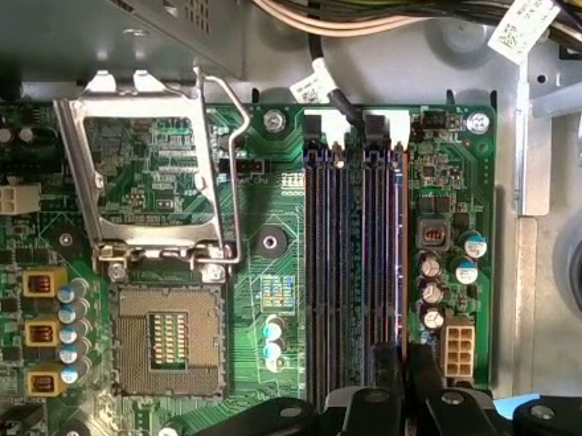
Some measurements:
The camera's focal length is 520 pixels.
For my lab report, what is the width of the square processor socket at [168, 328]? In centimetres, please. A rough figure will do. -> 4 cm.
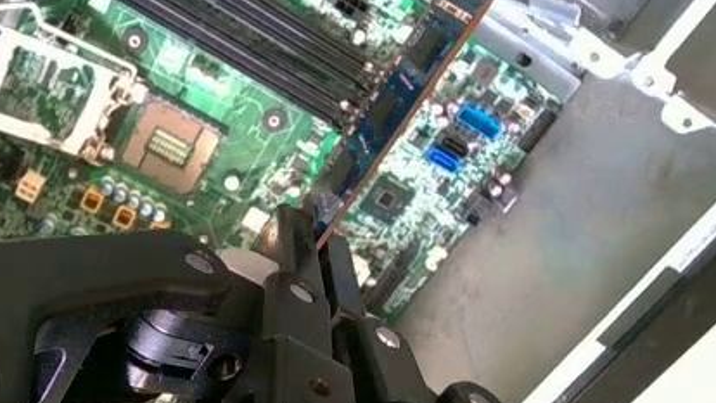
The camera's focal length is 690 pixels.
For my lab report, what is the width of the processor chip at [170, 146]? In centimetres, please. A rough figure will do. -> 4 cm.
